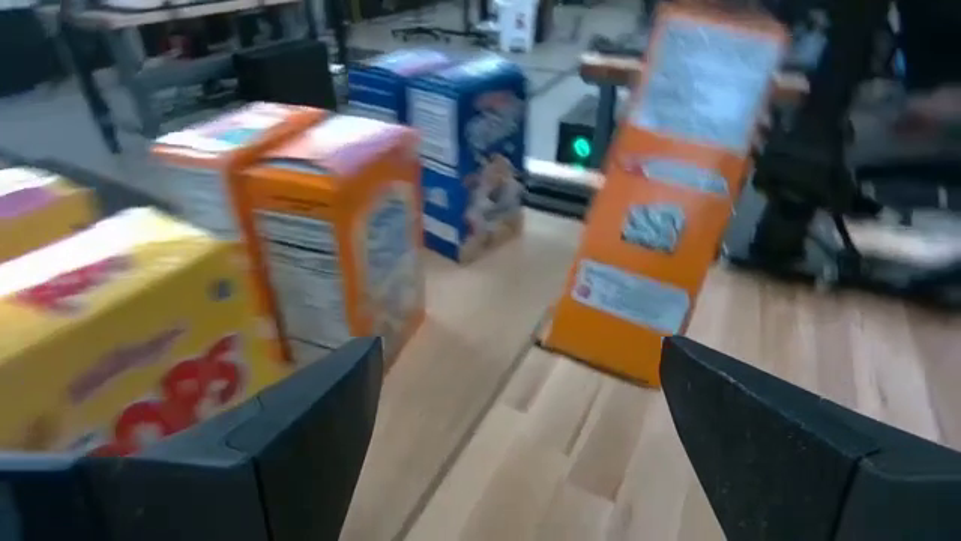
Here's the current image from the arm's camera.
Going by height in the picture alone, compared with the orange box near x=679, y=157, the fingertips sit lower.
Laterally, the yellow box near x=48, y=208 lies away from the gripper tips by 162 millimeters to the left.
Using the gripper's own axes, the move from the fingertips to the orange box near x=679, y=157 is 52 millimeters to the right, 38 millimeters up and 61 millimeters forward.
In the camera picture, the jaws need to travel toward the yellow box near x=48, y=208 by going up.
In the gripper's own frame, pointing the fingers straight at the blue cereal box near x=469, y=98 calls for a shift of 19 millimeters to the left and 55 millimeters up.
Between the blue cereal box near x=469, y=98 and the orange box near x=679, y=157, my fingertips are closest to the orange box.
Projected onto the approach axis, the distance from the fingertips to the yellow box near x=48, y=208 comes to 68 millimeters.
